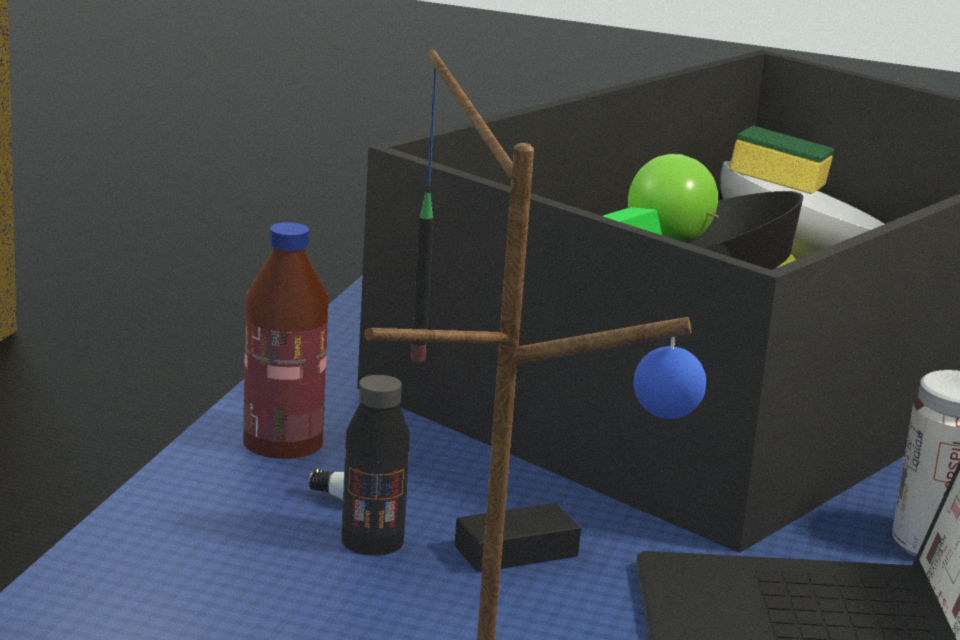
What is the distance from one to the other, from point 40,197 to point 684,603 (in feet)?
10.322

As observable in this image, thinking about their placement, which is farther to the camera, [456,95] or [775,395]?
[775,395]

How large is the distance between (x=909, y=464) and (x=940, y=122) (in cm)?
56.8

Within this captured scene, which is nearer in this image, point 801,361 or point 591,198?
point 801,361

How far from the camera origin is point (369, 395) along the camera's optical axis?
4.377ft

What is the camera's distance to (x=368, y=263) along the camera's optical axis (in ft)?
5.249

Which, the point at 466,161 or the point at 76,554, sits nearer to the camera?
the point at 76,554

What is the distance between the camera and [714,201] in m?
1.602

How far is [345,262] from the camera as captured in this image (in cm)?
394.9

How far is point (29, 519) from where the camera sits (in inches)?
110.86

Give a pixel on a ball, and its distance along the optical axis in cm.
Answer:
(669, 382), 101.8 cm

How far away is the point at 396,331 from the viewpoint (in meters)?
0.955

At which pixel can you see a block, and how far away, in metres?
(521, 536), 1.360 metres

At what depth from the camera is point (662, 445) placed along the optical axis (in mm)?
1435

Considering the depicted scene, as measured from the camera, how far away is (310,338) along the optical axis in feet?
4.849

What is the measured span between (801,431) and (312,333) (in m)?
0.386

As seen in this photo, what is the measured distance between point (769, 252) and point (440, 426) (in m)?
0.317

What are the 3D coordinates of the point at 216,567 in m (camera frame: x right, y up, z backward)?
(-0.187, -0.176, -1.339)

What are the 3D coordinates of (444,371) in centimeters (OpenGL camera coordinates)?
(-3.0, -4.3, -157.1)
